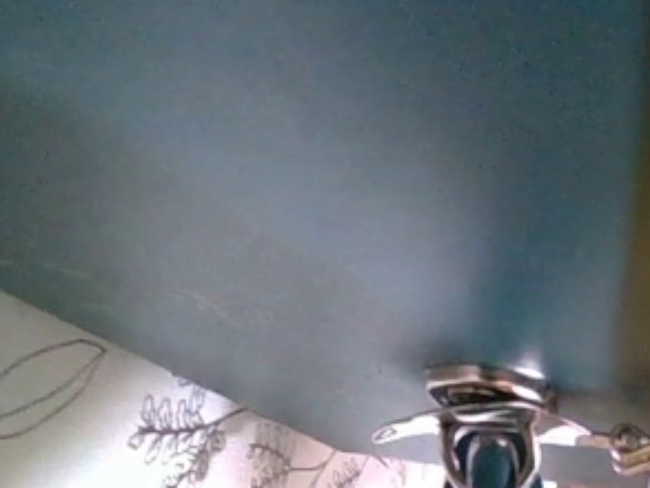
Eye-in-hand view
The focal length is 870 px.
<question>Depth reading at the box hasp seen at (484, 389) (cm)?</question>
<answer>About 8.8 cm.</answer>
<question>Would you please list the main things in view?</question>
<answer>In view are a large smooth panel, a shiny metal clasp-like fitting, and a surface patterned with leaf drawings.</answer>
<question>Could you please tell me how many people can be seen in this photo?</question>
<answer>There are no people to be seen in this photo.</answer>
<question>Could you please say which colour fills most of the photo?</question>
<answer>Most of the photo is a dull blue-grey.</answer>
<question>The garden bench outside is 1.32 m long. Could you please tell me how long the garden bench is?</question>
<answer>The garden bench is 1.32 m long.</answer>
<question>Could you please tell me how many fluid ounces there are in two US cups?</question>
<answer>There are 16 US fluid ounces in two US cups.</answer>
